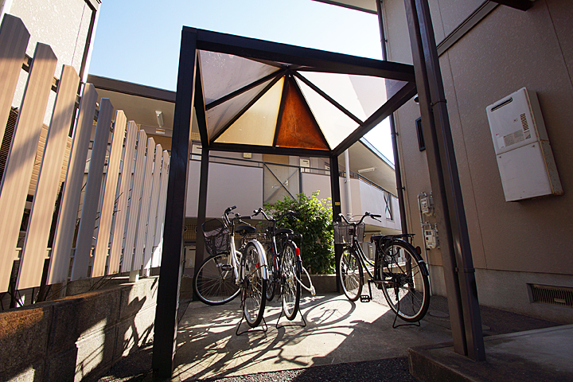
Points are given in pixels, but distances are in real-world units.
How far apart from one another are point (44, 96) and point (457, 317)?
249cm

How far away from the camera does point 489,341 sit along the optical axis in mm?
1598

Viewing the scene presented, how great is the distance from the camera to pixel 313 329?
2.30 m

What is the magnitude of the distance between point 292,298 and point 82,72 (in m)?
3.99

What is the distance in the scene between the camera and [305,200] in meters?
5.25

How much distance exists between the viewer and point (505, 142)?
2.79 meters

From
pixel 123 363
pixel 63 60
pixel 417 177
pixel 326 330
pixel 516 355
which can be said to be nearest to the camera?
pixel 516 355

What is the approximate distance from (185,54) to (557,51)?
348cm

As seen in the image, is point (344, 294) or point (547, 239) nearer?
point (547, 239)

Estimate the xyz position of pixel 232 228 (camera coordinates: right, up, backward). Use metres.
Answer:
(-0.66, -0.45, -3.14)

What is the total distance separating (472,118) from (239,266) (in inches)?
135

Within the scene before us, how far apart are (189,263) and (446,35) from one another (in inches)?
335

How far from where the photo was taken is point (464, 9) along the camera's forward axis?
3539mm

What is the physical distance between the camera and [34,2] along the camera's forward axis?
102 inches

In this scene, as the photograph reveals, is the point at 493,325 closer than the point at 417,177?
Yes

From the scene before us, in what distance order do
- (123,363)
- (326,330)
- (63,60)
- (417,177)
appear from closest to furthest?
(123,363) → (326,330) → (63,60) → (417,177)

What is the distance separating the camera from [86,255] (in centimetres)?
156

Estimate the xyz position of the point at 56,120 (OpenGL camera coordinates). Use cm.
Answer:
(-120, 37, -133)

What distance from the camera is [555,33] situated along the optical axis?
99.7 inches

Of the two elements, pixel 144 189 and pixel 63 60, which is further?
pixel 63 60

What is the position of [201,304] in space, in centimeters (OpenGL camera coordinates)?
(-118, -157, -355)

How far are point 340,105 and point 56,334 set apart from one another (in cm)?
355

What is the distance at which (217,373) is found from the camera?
1.54m
